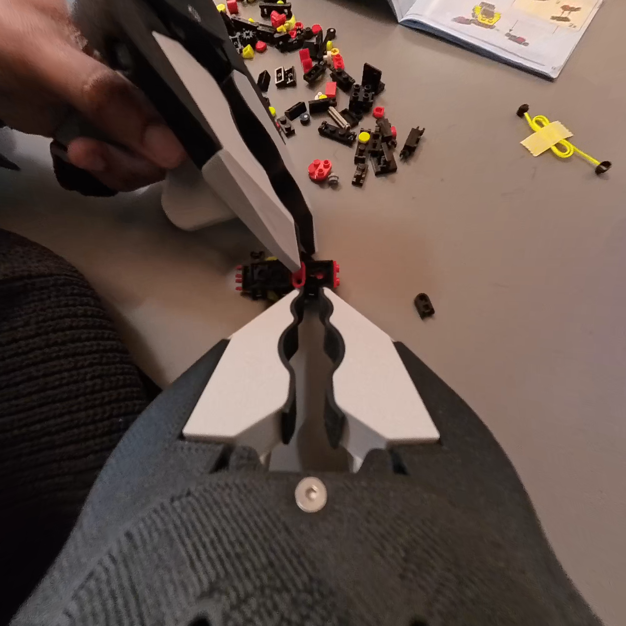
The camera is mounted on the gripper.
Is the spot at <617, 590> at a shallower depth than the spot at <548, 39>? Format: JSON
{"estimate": true}

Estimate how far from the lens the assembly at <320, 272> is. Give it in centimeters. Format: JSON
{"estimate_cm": 15.5}

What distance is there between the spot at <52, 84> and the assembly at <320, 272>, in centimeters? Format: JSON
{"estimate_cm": 13.9}

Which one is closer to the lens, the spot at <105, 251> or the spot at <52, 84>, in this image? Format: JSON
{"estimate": "spot at <52, 84>"}

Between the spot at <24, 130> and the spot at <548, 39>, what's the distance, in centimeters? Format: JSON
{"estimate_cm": 36.9}

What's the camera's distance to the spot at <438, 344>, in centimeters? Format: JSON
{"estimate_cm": 15.8}

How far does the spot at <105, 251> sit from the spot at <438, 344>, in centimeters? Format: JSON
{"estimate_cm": 23.2}

